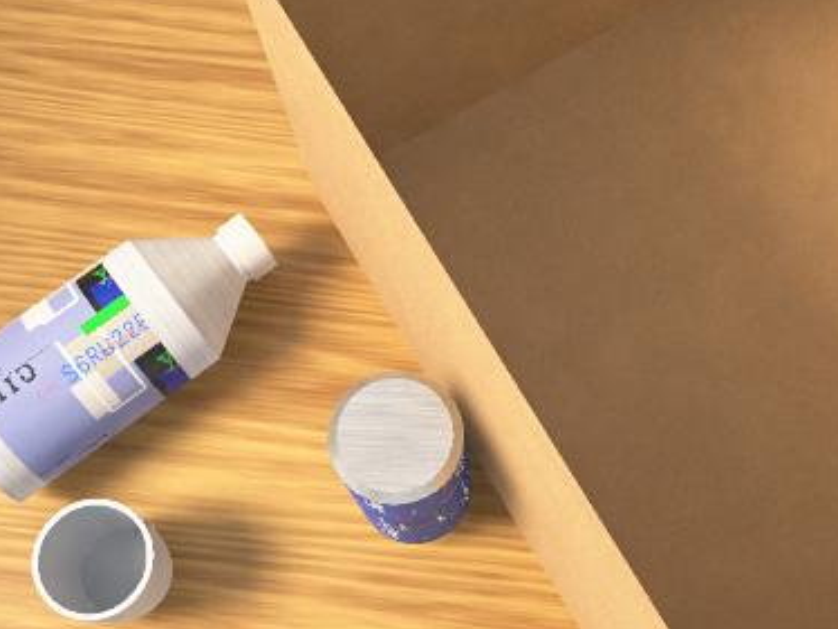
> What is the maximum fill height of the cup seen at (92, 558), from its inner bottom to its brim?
52 millimetres.
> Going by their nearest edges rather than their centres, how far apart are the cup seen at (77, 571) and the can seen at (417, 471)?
88 millimetres.
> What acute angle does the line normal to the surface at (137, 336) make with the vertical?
28°.
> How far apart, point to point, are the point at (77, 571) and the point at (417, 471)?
207 millimetres.
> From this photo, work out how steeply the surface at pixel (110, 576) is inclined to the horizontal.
0°.
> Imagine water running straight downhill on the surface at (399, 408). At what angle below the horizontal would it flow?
0°.
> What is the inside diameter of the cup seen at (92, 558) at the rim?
47 millimetres.
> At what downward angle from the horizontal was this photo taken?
74°.
